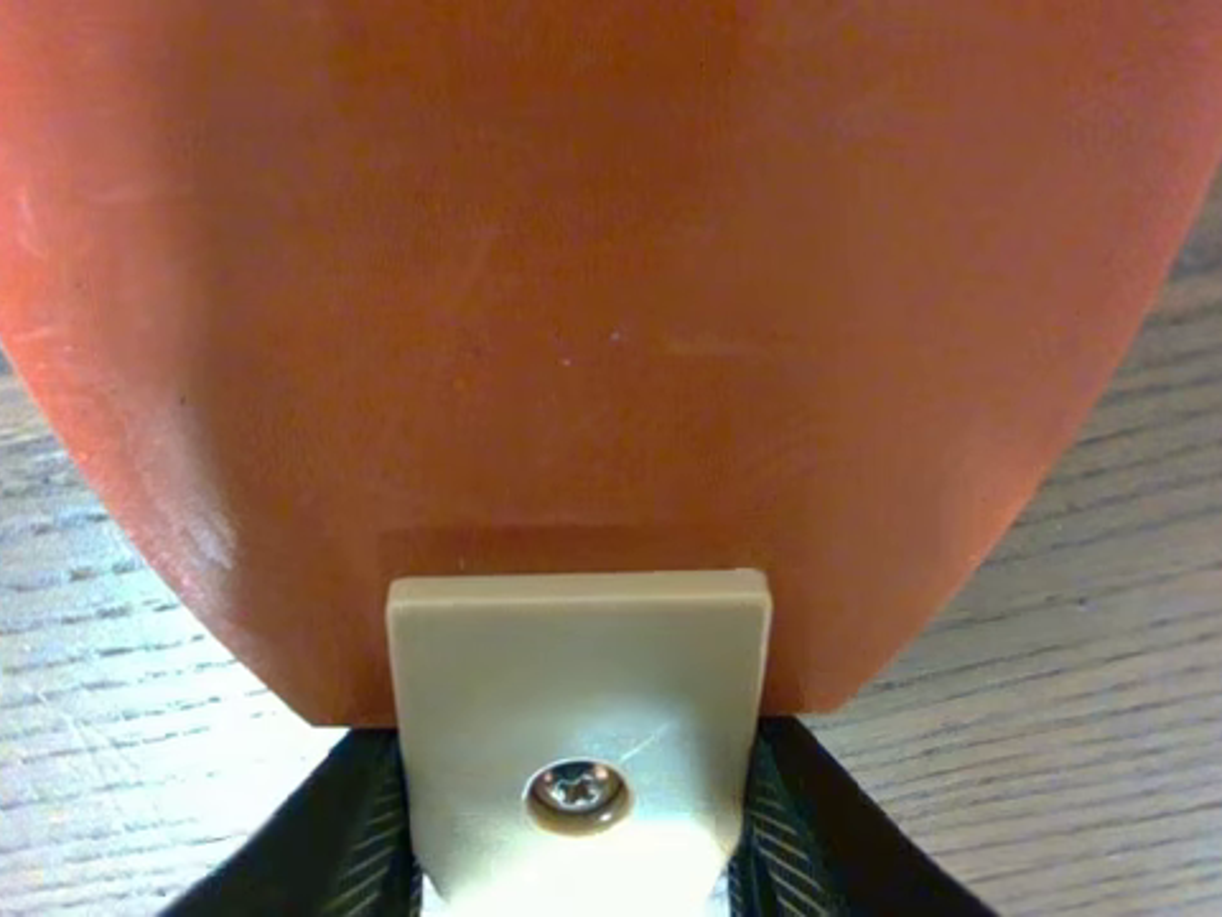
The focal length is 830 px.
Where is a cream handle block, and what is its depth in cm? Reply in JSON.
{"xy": [599, 666], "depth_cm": 7.4}
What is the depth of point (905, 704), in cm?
9.8
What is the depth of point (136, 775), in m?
0.097
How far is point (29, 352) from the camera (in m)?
0.072
